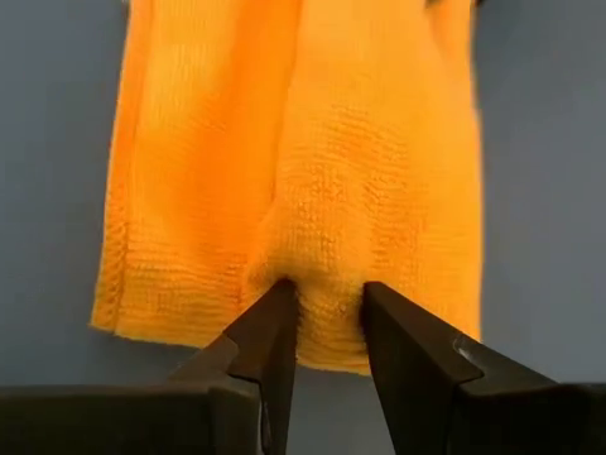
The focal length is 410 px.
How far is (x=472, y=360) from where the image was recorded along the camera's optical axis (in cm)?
6.5

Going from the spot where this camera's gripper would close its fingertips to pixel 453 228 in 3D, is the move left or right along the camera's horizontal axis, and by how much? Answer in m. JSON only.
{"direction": "right", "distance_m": 0.035}

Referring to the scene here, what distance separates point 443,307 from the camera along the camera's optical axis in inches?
4.43

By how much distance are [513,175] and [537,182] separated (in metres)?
0.02

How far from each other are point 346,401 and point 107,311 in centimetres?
8.3

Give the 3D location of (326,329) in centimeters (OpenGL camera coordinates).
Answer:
(0.6, -2.5, -10.1)

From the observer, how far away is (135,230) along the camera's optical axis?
0.336 ft

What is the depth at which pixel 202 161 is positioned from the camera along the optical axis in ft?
0.37

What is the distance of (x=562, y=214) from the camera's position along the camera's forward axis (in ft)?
0.68

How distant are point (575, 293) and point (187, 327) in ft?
0.62

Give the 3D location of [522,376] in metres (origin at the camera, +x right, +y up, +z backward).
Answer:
(0.032, -0.022, -0.061)

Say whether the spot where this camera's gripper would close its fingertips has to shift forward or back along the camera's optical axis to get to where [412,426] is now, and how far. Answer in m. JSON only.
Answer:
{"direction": "back", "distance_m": 0.035}

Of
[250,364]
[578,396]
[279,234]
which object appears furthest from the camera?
[279,234]

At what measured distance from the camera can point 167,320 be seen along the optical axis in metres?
0.10

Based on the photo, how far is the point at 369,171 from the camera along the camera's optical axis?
0.350 feet

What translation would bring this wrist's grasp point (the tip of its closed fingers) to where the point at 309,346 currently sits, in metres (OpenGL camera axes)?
(-0.005, -0.010, 0.008)

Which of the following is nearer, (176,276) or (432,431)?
(432,431)

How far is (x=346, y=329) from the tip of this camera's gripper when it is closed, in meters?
0.01

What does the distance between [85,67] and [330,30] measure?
0.07 m

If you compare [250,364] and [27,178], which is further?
[27,178]

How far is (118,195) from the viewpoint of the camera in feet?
0.34

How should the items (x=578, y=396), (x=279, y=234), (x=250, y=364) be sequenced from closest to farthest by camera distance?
(x=578, y=396) < (x=250, y=364) < (x=279, y=234)

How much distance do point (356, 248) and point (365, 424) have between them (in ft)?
0.24

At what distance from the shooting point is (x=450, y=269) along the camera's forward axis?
0.376ft

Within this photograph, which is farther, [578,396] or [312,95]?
[312,95]

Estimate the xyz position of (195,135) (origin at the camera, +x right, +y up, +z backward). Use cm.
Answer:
(-3.0, 2.5, -11.2)

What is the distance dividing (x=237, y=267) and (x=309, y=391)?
2.14 inches
